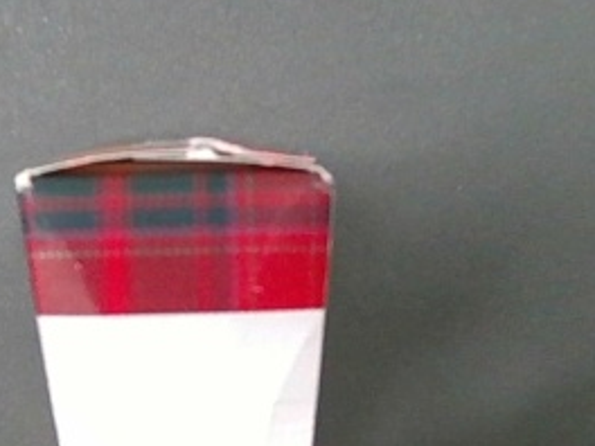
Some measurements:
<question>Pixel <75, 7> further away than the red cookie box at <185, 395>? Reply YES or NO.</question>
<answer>YES</answer>
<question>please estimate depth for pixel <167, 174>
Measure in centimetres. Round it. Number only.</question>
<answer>11</answer>
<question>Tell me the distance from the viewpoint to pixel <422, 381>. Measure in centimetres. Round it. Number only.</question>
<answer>22</answer>
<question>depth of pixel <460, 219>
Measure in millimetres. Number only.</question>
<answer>220</answer>
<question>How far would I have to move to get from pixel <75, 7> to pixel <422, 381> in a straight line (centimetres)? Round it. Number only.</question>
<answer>12</answer>
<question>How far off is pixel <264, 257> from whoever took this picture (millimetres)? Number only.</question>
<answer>110</answer>
